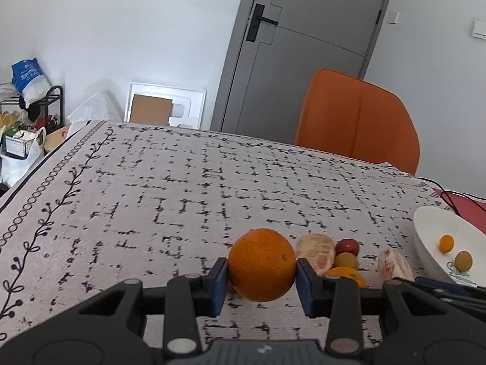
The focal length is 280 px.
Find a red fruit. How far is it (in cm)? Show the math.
Position in the image: (347, 247)
Opposite edges: (335, 246), (359, 247)
Apparent span = √((359 - 335)² + (247 - 246)²) = 24 px
True span ≈ 2.4 cm
Depth = focal length × true span / apparent span = 280 × 2.4 / 24 = 28.0 cm
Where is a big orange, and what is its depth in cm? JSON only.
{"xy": [262, 264], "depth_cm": 12.9}
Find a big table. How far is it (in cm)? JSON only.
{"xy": [154, 192], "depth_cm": 28.0}
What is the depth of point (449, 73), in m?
0.958
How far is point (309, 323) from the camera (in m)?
0.196
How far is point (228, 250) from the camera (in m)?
0.236
